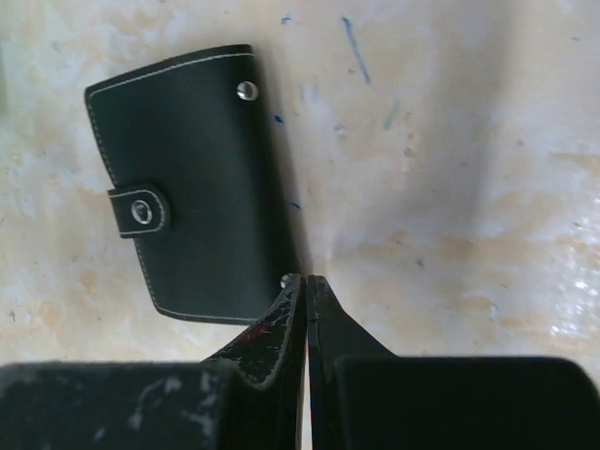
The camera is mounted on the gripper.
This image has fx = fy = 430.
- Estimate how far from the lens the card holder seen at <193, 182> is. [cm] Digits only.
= 16.3
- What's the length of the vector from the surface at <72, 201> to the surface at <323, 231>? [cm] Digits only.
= 14.2
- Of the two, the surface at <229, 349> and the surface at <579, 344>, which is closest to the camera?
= surface at <229, 349>
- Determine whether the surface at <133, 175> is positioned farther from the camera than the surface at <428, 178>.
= yep
